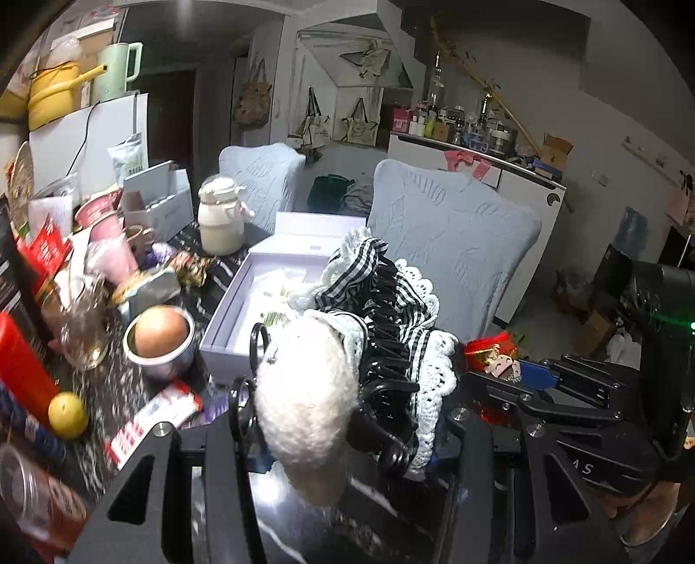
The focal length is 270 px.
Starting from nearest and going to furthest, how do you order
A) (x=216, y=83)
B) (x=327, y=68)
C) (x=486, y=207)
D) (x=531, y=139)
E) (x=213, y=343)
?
(x=213, y=343), (x=486, y=207), (x=531, y=139), (x=327, y=68), (x=216, y=83)

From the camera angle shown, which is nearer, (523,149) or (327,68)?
(523,149)

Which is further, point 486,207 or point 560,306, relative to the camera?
point 560,306

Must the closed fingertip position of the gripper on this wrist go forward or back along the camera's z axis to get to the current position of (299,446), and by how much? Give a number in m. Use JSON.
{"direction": "back", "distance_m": 0.057}

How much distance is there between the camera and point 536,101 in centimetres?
107.5

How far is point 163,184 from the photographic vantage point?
1.842ft

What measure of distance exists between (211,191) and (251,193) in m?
0.320

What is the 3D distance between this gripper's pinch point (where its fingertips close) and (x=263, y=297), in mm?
312

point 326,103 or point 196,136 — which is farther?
point 196,136

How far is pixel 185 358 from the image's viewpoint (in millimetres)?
263

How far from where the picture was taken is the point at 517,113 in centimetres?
121.0

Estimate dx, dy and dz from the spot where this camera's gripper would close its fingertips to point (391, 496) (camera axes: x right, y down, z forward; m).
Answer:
(0.042, 0.157, 0.065)

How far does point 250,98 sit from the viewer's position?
66.08 inches

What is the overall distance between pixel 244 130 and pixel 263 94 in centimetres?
48.4

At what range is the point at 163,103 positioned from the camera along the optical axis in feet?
7.136

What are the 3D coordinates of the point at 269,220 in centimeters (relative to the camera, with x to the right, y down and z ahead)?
(-20.5, -19.3, 66.6)

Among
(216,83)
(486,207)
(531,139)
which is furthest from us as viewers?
(216,83)

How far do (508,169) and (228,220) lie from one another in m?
1.432

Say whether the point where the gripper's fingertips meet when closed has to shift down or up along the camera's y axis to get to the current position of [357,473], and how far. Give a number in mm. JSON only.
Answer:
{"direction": "down", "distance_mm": 139}

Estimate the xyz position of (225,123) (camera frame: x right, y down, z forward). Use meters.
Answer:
(-1.431, -2.006, 2.432)

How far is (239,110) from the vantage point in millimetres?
1764

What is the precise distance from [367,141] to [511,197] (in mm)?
1601

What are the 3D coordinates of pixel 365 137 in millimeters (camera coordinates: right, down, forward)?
(177, -1512, 2260)

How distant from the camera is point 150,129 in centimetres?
225.6

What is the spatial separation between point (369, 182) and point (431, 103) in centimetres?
85.9

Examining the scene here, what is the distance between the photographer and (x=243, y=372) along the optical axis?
266 millimetres

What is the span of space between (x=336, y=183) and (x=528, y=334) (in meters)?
1.856
